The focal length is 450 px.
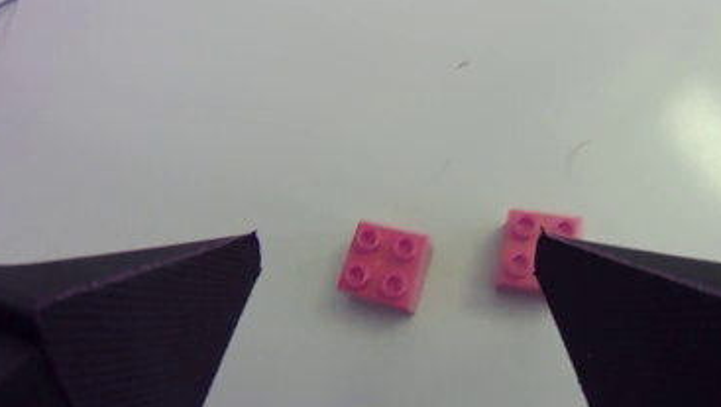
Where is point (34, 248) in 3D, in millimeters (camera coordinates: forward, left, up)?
(264, 239, -44)

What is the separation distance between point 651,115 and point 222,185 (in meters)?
0.233

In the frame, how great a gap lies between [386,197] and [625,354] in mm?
155

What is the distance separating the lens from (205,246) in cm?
9.2

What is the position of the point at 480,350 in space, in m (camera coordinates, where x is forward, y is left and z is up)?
(0.179, -0.049, -0.064)

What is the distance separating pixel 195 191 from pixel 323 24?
12.9cm

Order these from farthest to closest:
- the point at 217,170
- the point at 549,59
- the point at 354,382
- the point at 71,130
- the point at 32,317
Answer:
the point at 71,130 → the point at 217,170 → the point at 549,59 → the point at 354,382 → the point at 32,317

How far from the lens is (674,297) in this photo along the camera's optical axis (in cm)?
5.1

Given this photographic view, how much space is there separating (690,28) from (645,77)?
0.057 metres

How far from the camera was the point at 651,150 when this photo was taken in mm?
186

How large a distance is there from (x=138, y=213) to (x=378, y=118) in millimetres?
155

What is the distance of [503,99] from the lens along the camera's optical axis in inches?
8.48

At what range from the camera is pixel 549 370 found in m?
0.168

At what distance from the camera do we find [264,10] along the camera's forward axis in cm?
28.4

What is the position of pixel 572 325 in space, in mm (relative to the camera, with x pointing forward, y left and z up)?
(85, -44, -27)

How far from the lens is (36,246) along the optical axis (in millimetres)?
264

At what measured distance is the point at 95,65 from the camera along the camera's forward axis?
31.7 centimetres

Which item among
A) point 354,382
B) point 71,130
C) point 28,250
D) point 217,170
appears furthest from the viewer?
point 71,130

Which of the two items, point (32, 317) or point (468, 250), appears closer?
point (32, 317)

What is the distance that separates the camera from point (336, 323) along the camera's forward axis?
199 millimetres

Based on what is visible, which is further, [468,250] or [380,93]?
[380,93]

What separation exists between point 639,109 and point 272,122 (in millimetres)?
201

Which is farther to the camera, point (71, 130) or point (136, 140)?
point (71, 130)
